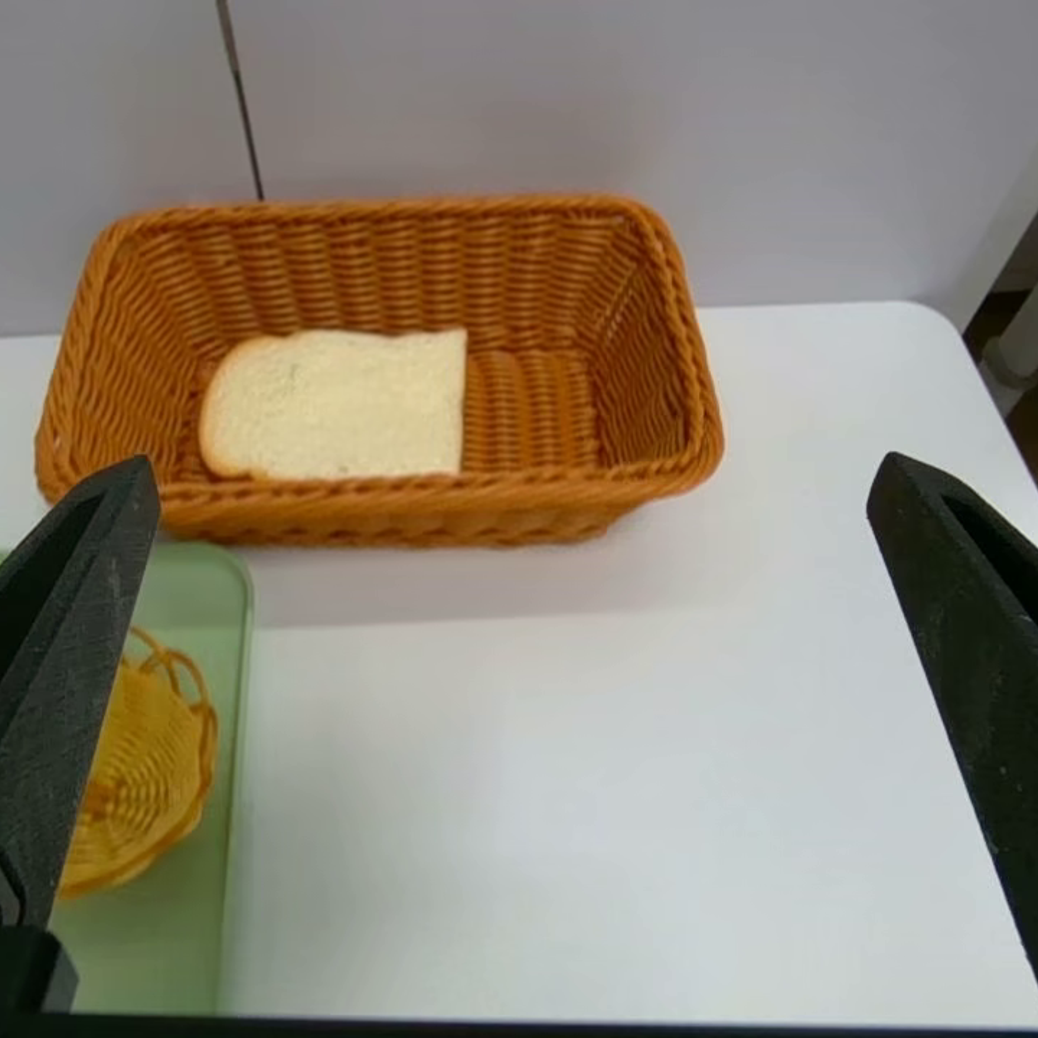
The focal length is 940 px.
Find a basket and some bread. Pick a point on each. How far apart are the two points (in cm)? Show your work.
Basket: pixel (541, 271), depth ≈ 50.6 cm
Bread: pixel (329, 401), depth ≈ 47.8 cm
Offset in the image plane ≈ 13.4 cm
Depth offset = 50.6 − 47.8 = 2.8 cm
Straight-line distance = √(offset in the image plane² + depth offset²) = √(13.4² + 2.8²) = 13.7 cm
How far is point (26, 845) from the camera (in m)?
0.080
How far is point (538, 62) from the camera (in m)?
0.440
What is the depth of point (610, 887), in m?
0.374
